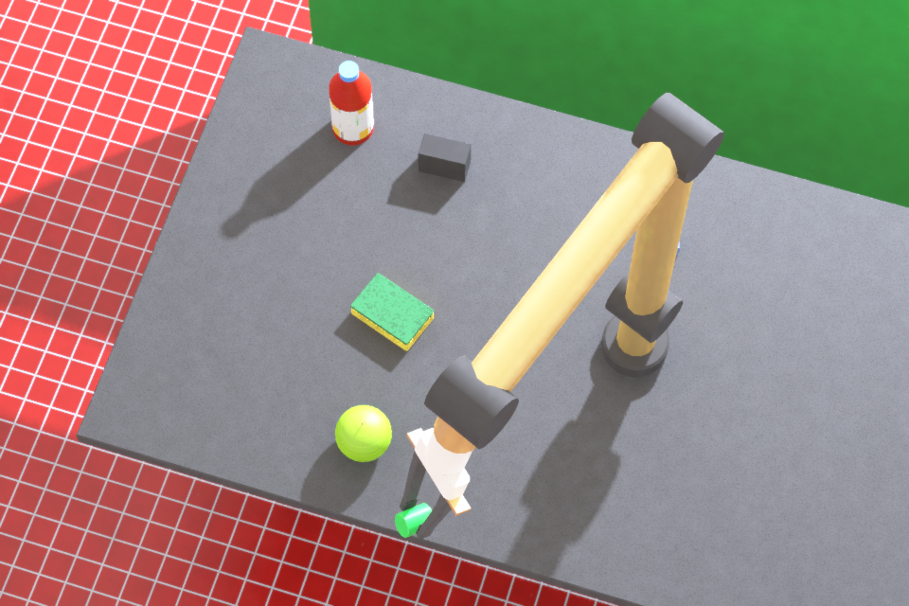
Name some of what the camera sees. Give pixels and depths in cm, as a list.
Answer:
- sponge (392, 311): 309.1 cm
- cylinder (411, 519): 263.3 cm

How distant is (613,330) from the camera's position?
307.6cm

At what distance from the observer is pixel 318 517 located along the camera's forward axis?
362.5 cm

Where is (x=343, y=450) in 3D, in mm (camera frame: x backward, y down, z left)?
(-2981, 216, 163)

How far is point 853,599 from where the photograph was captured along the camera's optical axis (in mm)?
2942

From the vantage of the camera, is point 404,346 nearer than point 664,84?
Yes

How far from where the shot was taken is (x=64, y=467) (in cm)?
366.0

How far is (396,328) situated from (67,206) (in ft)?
3.450

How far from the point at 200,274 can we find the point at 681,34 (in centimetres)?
94.8

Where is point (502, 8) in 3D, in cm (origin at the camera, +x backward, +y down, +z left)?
(-358.2, -52.0, -8.4)

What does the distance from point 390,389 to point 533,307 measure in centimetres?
68.9

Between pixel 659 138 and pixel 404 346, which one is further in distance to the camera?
pixel 404 346

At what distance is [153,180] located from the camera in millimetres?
3902

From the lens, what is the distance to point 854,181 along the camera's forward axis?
12.273 ft

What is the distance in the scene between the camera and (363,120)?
10.442 feet

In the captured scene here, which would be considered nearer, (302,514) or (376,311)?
(376,311)

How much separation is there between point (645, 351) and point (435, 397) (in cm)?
71.4

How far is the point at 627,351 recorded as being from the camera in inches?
120.25
